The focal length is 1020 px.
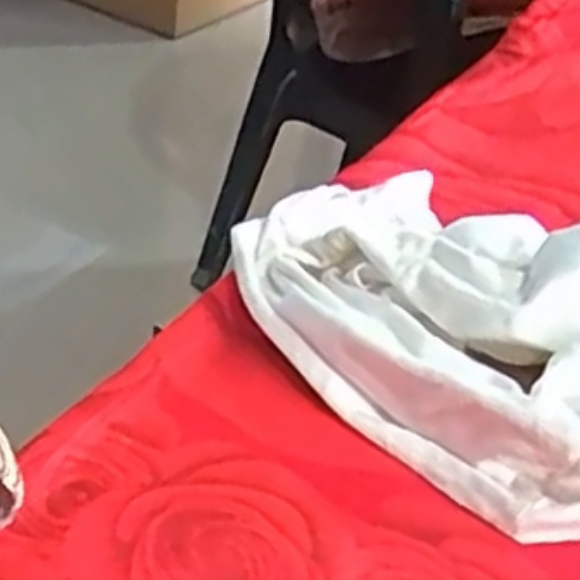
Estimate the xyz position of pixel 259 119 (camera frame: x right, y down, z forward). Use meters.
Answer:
(-0.037, -0.189, 1.191)

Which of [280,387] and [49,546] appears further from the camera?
[280,387]

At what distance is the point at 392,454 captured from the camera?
0.378 metres

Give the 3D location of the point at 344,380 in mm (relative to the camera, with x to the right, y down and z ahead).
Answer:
(20, 35, 389)

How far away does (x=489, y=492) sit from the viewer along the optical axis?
359mm

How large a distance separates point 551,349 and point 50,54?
1741 millimetres

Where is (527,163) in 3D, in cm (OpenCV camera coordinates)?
(13.2, -6.9, 60.1)

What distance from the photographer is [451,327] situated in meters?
0.390

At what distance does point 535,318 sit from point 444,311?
33mm

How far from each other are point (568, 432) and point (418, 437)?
5.7 cm

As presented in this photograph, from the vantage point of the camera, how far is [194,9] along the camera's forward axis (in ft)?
6.252

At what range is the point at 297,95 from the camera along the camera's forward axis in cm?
114.2

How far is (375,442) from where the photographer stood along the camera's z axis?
1.251 feet

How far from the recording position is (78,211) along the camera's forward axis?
188.0 cm

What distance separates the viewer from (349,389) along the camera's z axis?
1.273ft

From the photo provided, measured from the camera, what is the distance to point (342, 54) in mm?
1071

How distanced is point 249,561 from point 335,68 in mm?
826

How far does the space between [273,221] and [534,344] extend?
0.140m

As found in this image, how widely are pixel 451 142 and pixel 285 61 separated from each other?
571mm
